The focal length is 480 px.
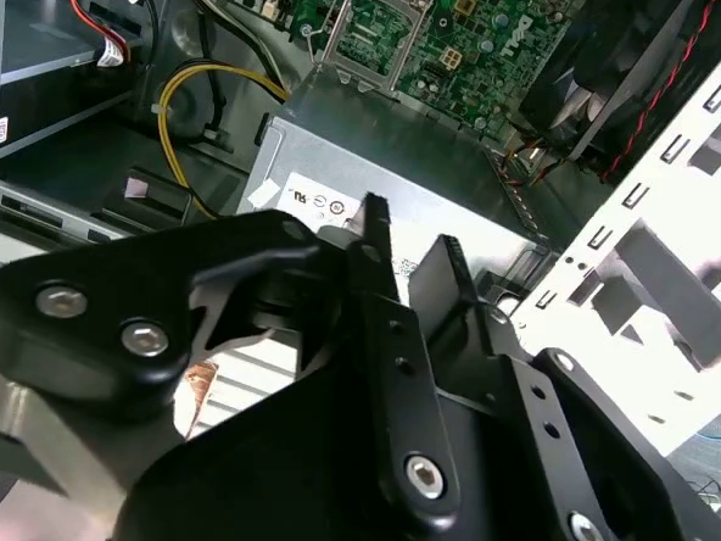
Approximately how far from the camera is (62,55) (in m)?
0.246

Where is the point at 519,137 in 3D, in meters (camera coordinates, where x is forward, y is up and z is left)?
(0.313, 0.087, -0.104)

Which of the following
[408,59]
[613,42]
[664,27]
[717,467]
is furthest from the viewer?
[717,467]

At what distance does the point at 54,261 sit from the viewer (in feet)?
0.247

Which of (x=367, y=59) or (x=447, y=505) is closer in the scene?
(x=447, y=505)

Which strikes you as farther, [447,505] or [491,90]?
[491,90]

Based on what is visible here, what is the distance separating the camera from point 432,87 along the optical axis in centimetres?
31.6

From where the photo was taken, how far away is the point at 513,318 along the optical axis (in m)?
0.231

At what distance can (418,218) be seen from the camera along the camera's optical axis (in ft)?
0.725

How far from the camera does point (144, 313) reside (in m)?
0.074

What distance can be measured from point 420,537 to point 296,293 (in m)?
0.062

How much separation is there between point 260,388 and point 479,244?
347 millimetres

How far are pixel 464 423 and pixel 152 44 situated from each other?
0.339 m

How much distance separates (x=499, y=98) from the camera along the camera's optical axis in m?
0.327

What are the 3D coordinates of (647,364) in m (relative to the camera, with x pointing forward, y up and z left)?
(0.463, -0.093, -0.282)

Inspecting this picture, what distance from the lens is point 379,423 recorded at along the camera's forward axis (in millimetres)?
69

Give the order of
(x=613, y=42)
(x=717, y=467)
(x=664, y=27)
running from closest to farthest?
(x=664, y=27)
(x=613, y=42)
(x=717, y=467)

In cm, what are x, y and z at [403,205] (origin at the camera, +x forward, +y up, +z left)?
(21.8, 2.9, -2.0)

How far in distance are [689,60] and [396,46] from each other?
18.2 cm

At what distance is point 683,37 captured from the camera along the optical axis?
17.5cm

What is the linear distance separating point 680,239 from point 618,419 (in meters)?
0.358

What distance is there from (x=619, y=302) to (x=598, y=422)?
0.341 m
